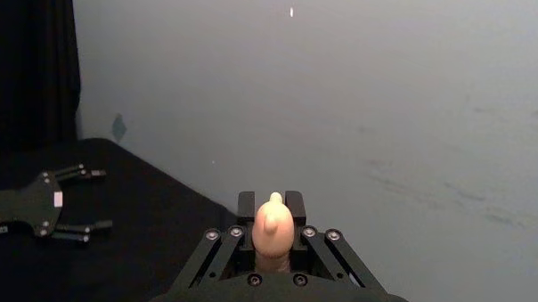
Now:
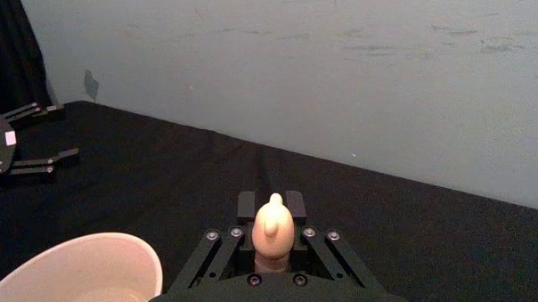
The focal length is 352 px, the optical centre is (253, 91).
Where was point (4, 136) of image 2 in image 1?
[53, 196]
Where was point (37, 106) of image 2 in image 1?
[83, 168]
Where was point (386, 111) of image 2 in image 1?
[390, 241]
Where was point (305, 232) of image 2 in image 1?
on the gripper
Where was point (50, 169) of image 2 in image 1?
[86, 238]
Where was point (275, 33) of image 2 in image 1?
[303, 142]
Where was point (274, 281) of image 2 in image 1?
on the gripper
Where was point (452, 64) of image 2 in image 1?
[457, 220]
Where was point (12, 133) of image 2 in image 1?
[59, 194]
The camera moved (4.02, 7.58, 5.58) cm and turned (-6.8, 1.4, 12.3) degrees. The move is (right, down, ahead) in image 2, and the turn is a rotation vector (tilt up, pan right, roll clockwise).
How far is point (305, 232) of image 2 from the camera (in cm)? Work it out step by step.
Same point in image 1: it moves with the camera, so can't triangulate
Depth ≈ 13.5 cm
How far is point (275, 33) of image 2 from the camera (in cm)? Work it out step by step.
Same point in image 1: (303, 142)
Lens distortion: small
Corrected for the turn = (303, 142) rotated by (6.8, -1.4, -12.3) degrees = (299, 89)
Disparity in y = 89 − 33 = 56 px
Pixels from centre = 89 − 91 = -2 px
Depth = (focal length × move down − pixels from centre × move ahead) / disparity = (352 × 7.58 − (-2) × 5.58) / 56 = (2668.16 − (-11.16)) / 56 = 2679.32 / 56 = 47.8 cm
